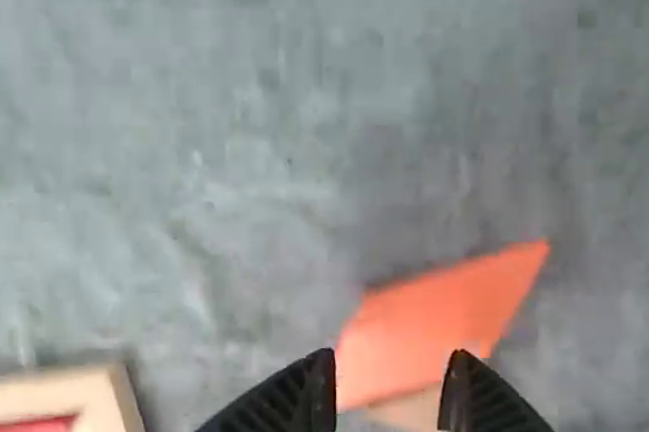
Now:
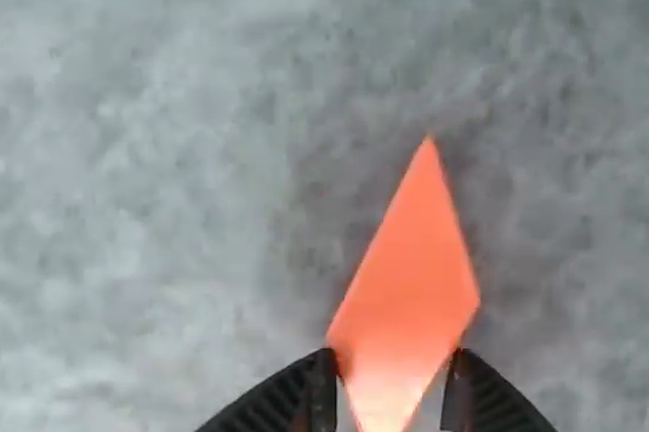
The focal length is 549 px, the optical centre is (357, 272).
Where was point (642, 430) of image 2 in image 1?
out of view
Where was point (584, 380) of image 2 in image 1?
out of view
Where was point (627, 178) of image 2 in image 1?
out of view
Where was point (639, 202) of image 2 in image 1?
out of view
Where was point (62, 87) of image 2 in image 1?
out of view
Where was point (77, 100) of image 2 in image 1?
out of view
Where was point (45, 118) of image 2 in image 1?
out of view
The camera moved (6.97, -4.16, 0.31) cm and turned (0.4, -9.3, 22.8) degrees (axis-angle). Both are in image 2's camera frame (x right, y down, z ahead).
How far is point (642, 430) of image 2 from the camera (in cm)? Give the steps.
Match in image 1: out of view, so can't triangulate
Estimated depth ≈ 12.4 cm
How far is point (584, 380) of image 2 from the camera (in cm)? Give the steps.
Match in image 1: out of view, so can't triangulate
Estimated depth ≈ 12.3 cm
